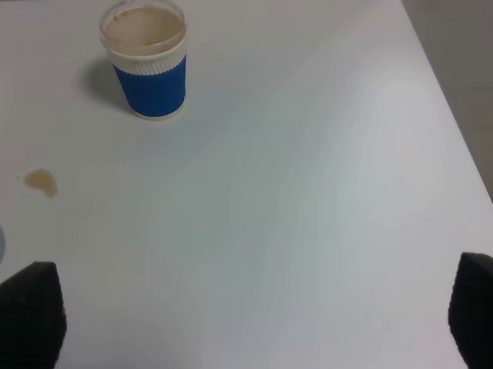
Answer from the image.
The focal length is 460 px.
### If the brown puddle and the blue-sleeved cup were both pushed leftward across the camera's view, which of the blue-sleeved cup or the brown puddle would be in the lead?
the brown puddle

### Would it be wrong to deny that the brown puddle is to the left of the blue-sleeved cup, from the camera's perspective?
yes

### If you index the photo as a matrix with rows counted from the top, does the brown puddle sit in a later row than the blue-sleeved cup?
yes

